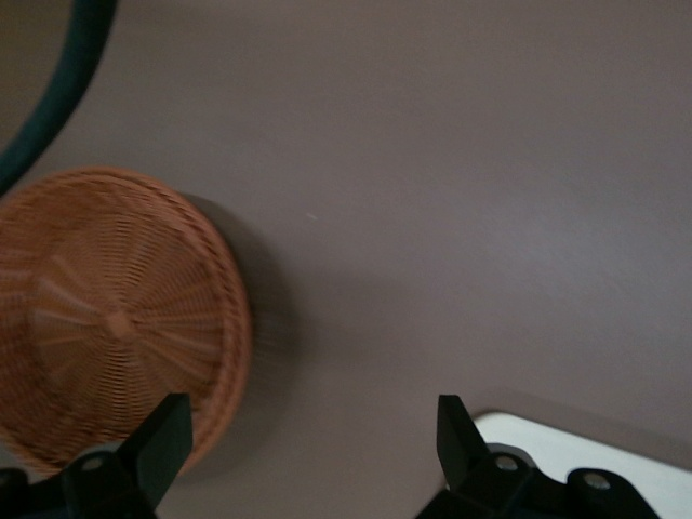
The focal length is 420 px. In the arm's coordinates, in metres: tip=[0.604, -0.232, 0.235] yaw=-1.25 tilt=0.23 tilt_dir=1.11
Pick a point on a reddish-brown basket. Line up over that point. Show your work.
Reddish-brown basket: pixel (123, 303)
Spot straight below the gripper: (374, 320)
Offset right in the image: about -0.244 m
Offset up in the image: about 0.016 m
Image right, in the arm's axes = (cos(yaw), sin(yaw)) = (cos(-1.25), sin(-1.25)) = (0.315, -0.949)
Image up, in the arm's axes = (-sin(yaw), cos(yaw)) = (0.949, 0.315)
Move = offset right * image right + offset up * image up = -0.244 * (0.315, -0.949) + 0.016 * (0.949, 0.315) = (-0.062, 0.237) m
Goal = tip + move = (0.604, -0.232) + (-0.062, 0.237) = (0.542, 0.005) m
Length of the move = sqrt((-0.062)^2 + 0.237^2) = 0.245 m
Lined up before the move (within 0.02 m)? 0.245 >= 0.02, so no
